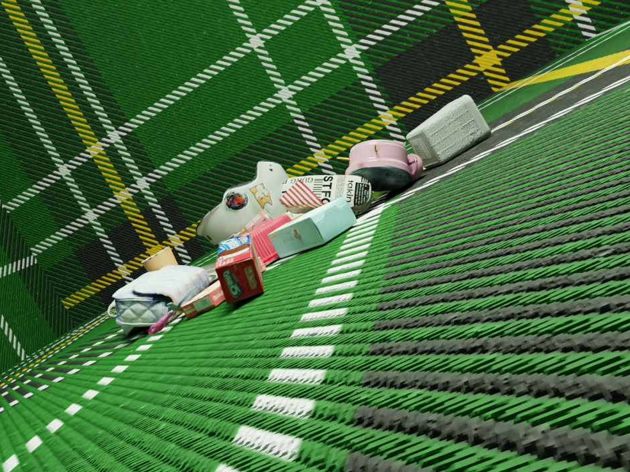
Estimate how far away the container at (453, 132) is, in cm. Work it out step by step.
Edge pixels: (414, 152), (480, 113)
Physical size ≈ 14.6 cm
Size in the image = √((480 − 414)² + (152 − 113)²) = 77 px
Focal length ≈ 610 px
Depth = focal length × physical size ÷ size in the image = 610 × 14.6 ÷ 77 = 115.7 cm
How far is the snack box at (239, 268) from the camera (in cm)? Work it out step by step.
Edge pixels: (228, 238), (249, 298)
Physical size ≈ 9.4 cm
Size in the image = √((249 − 228)² + (298 − 238)²) = 64 px
Depth = focal length × physical size ÷ size in the image = 610 × 9.4 ÷ 64 = 89.6 cm
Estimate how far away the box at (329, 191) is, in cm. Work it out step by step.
Edge pixels: (280, 193), (372, 192)
Physical size ≈ 16.3 cm
Size in the image = √((372 − 280)² + (193 − 192)²) = 92 px
Depth = focal length × physical size ÷ size in the image = 610 × 16.3 ÷ 92 = 108.1 cm
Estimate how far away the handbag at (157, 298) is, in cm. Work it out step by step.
Edge pixels: (116, 322), (203, 268)
Physical size ≈ 19.9 cm
Size in the image = √((203 − 116)² + (322 − 268)²) = 102 px
Depth = focal length × physical size ÷ size in the image = 610 × 19.9 ÷ 102 = 119.0 cm
